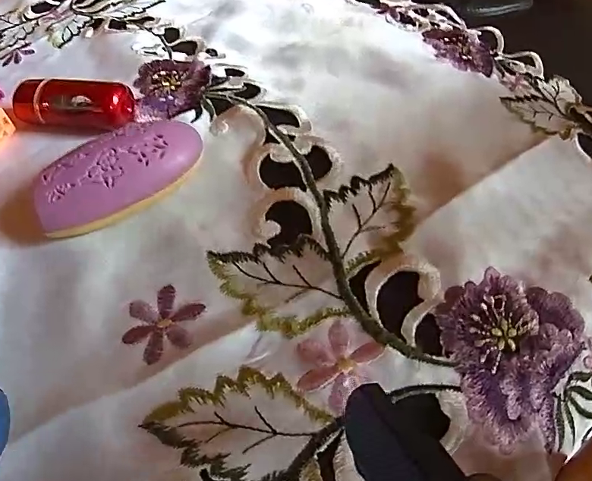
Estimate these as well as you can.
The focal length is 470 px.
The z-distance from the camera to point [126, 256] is 7 in.
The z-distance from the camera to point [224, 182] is 8 in.
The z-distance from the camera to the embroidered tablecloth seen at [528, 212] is 7 in.
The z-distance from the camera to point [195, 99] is 9 in.
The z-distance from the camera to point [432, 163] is 8 in.
